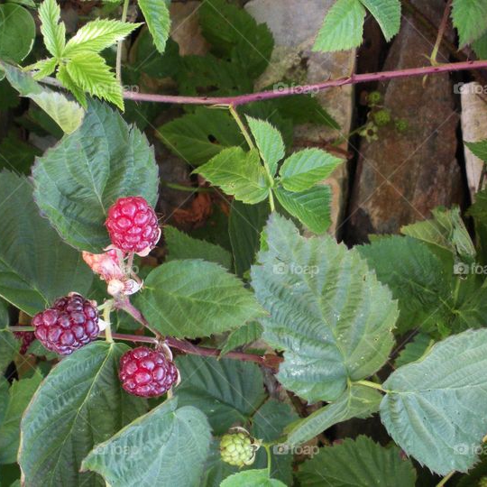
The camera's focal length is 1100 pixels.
* **depth of the red raspberry near 67,324:** 302 millimeters
* **depth of the spot at 92,246:** 316 millimeters
* **depth of the spot at 229,310:** 318 millimeters
* **depth of the spot at 87,208:** 318 millimeters
